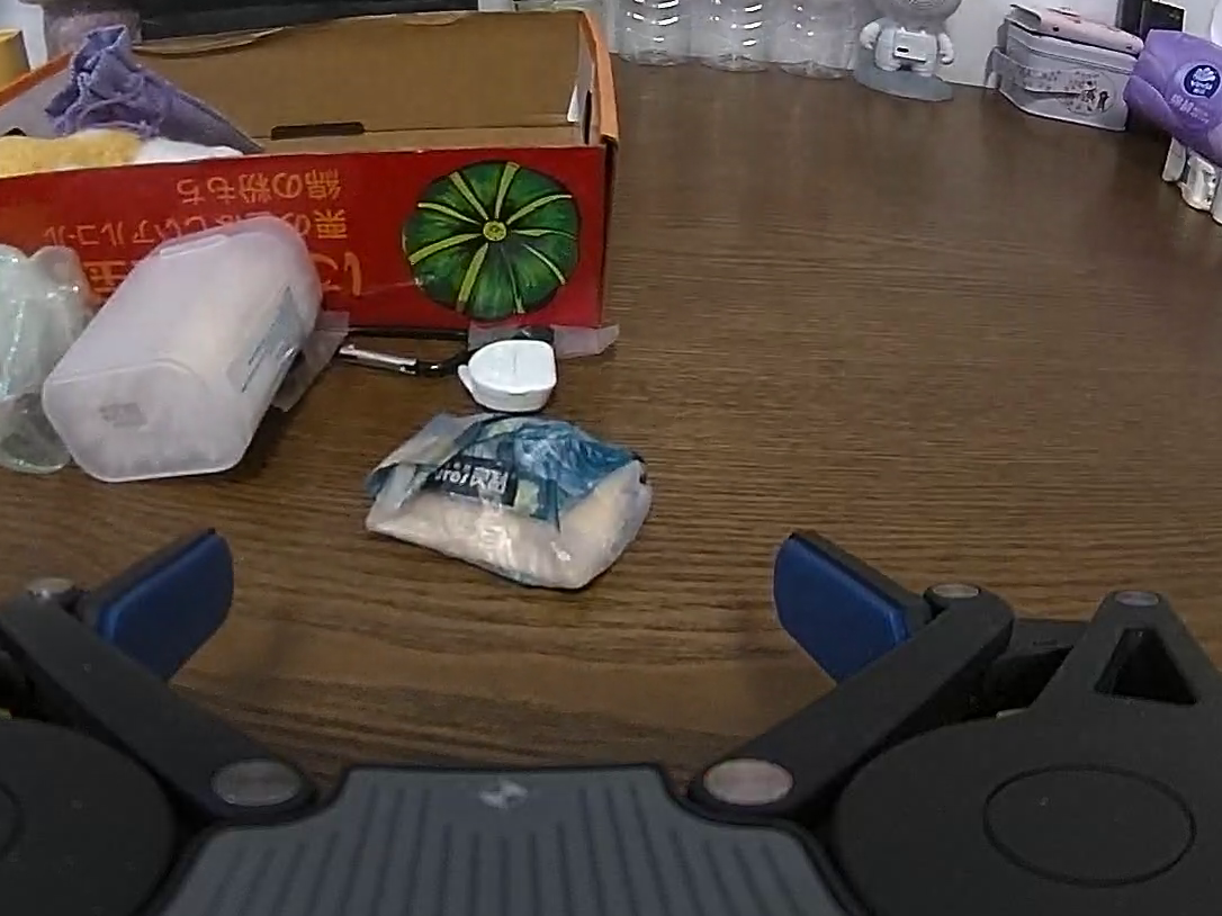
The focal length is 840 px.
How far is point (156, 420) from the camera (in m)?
0.218
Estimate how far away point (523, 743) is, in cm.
16.5
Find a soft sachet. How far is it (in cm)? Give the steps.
Location: (511, 513)
Opposite edges: (394, 450), (636, 536)
Apparent span = sqrt((636 - 394)^2 + (536 - 450)^2) = 257 px
Actual span ≈ 6.6 cm
Depth = focal length * actual span / apparent span = 840 * 6.6 / 257 = 21.6 cm
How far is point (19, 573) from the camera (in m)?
0.203
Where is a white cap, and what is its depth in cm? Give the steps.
Location: (511, 375)
Opposite edges: (458, 375), (557, 375)
Apparent span = 557 - 458 = 99 px
Actual span ≈ 3.1 cm
Depth = focal length * actual span / apparent span = 840 * 3.1 / 99 = 26.3 cm
